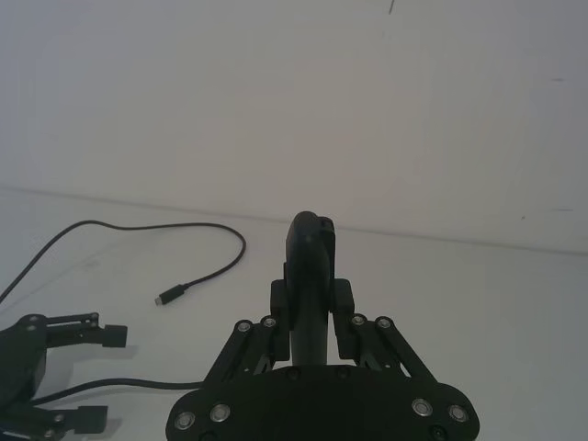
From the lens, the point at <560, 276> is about 52 cm away.
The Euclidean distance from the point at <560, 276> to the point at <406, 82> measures 36 cm.
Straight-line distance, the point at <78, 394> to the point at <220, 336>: 14 cm.
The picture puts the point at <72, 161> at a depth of 70 cm.
